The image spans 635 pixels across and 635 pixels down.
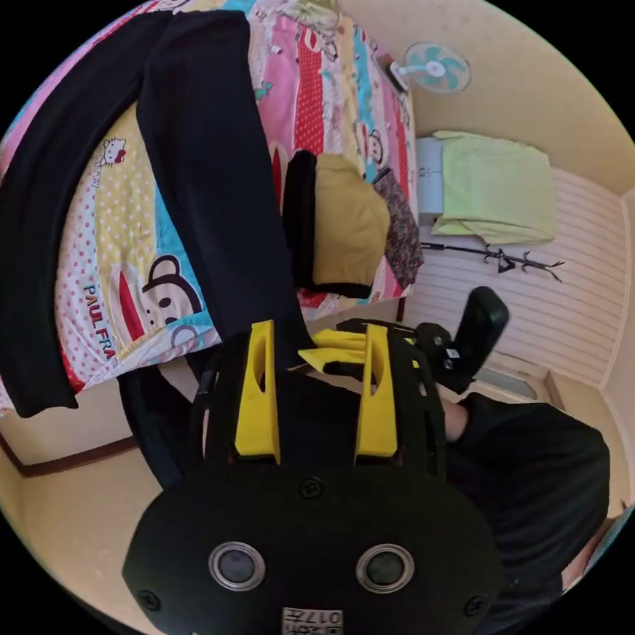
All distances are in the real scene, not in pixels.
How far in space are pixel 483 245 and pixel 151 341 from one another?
2.437m

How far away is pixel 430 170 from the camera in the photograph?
1451mm

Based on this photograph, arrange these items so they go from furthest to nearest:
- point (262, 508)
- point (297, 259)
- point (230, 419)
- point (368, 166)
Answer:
point (368, 166) > point (297, 259) > point (230, 419) > point (262, 508)

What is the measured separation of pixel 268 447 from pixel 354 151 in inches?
31.26

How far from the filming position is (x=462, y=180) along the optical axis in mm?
1298

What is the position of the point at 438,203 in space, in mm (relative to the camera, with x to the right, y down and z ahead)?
(1077, -1041, 1503)

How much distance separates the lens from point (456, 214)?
1.443 meters

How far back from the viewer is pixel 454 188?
1.374 meters

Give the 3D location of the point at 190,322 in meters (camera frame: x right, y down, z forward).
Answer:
(-0.231, 0.006, 0.332)

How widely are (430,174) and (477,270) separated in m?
1.069

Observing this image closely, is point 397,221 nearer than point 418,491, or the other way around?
point 418,491

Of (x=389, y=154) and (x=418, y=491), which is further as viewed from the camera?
(x=389, y=154)

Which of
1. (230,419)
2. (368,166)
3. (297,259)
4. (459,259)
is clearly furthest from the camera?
(459,259)

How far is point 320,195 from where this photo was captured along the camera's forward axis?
40.1 centimetres

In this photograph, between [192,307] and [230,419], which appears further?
[192,307]

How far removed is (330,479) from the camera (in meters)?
0.046

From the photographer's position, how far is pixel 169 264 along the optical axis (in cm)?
29.5

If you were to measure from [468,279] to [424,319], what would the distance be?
2.337 feet

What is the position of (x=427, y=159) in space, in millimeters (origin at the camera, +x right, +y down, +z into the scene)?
(1024, -1507, 1431)

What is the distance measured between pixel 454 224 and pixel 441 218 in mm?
181

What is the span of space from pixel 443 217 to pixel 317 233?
171.1cm

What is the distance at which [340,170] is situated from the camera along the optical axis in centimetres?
38.9

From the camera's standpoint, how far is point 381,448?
0.059 metres
